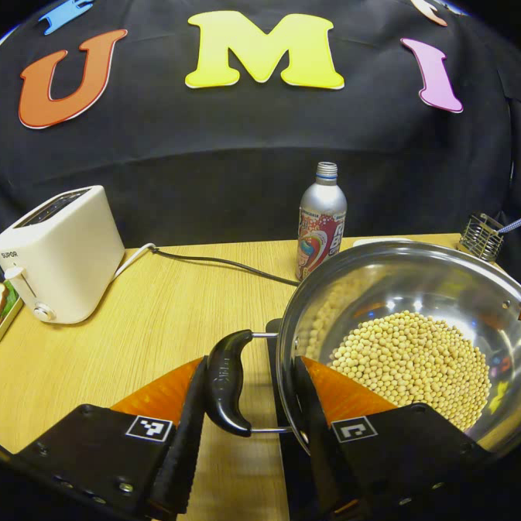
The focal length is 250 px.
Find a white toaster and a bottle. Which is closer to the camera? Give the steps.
White toaster: pixel (60, 248), depth ≈ 23.1 cm
Bottle: pixel (321, 203), depth ≈ 27.7 cm
Compare the depths: 23.1 < 27.7
Closer to the camera: white toaster
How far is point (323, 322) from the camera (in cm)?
19.2
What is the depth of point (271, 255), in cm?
41.7
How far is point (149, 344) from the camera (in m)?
0.262
